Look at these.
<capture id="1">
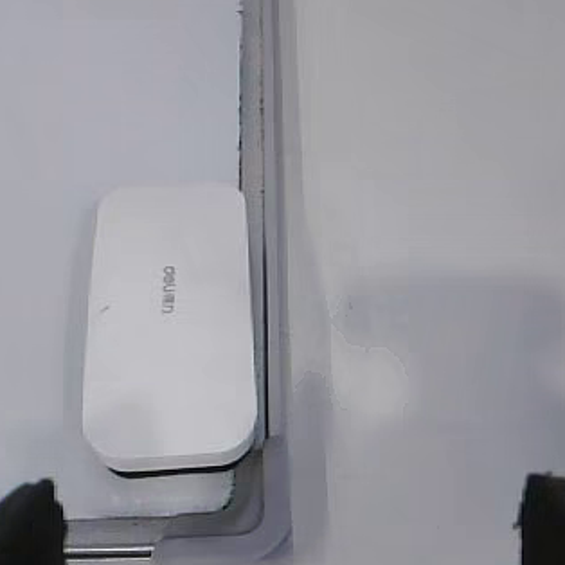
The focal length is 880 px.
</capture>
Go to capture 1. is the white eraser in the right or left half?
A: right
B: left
B
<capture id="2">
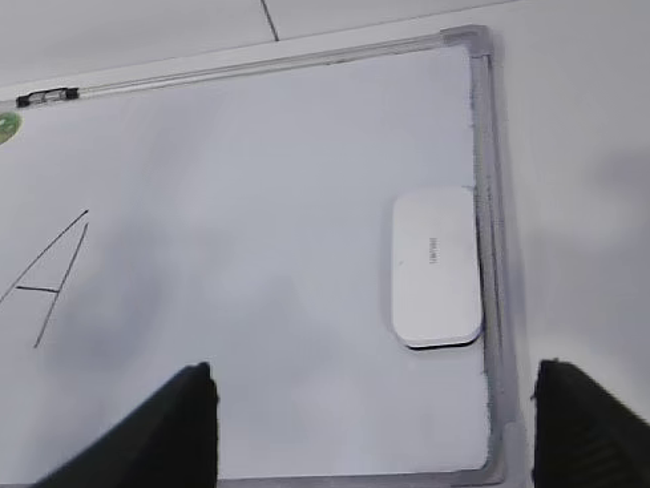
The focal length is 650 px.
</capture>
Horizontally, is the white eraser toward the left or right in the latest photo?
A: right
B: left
A
